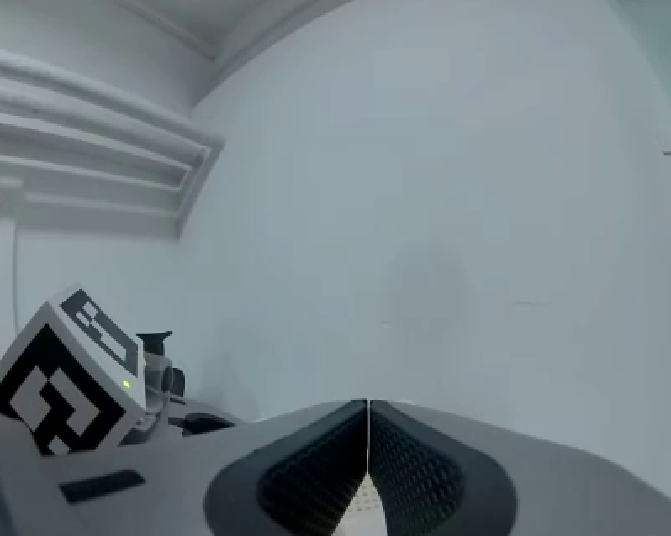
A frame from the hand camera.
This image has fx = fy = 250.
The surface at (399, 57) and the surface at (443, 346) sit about 1054 mm from each other.
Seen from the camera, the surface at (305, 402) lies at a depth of 970 mm.
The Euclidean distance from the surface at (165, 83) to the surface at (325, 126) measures 1325 mm.
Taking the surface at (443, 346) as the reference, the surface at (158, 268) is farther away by 662 mm.
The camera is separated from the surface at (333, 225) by 912 mm.
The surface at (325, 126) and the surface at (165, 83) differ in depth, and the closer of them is the surface at (325, 126).
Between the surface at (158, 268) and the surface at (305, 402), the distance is 1130 mm.
